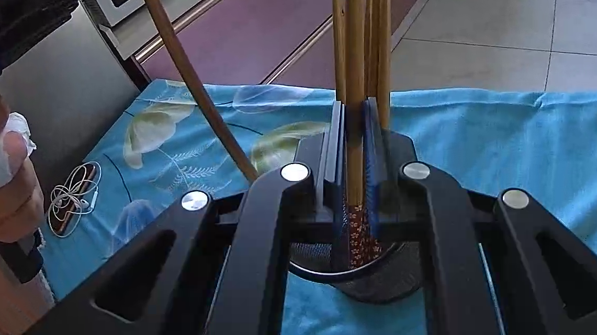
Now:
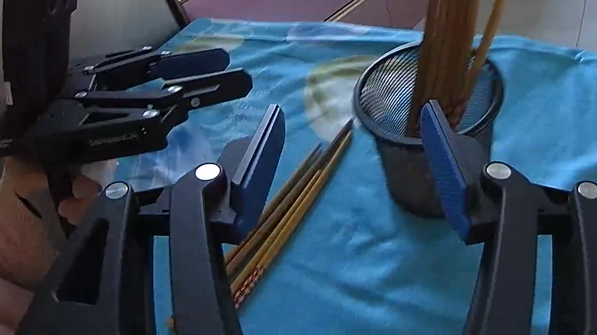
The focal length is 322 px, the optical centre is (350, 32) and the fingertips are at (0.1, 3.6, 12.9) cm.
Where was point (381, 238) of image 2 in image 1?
[328, 322]
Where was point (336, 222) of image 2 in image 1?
[285, 308]
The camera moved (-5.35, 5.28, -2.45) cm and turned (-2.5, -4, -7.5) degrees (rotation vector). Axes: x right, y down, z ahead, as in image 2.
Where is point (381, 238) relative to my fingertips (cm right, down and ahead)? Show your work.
Same point in image 1: (328, 322)
Lens distortion: too large to triangulate
Depth ≈ 19.8 cm
Right of the camera ≈ 2.2 cm
Down from the camera ≈ 14.9 cm
From the fingertips = (right, down, depth) - fingertips = (2.2, 14.9, 19.8) - (0.1, 3.6, 12.9) = (2.1, 11.3, 6.9) cm
Between the fingers? no
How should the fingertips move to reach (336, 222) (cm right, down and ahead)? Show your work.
Same point in image 1: (285, 308)
Lens distortion: too large to triangulate
Depth ≈ 21.7 cm
Right of the camera ≈ -1.2 cm
Down from the camera ≈ 14.7 cm
From the fingertips = (right, down, depth) - fingertips = (-1.2, 14.7, 21.7) - (0.1, 3.6, 12.9) = (-1.3, 11.1, 8.8) cm
Between the fingers? no
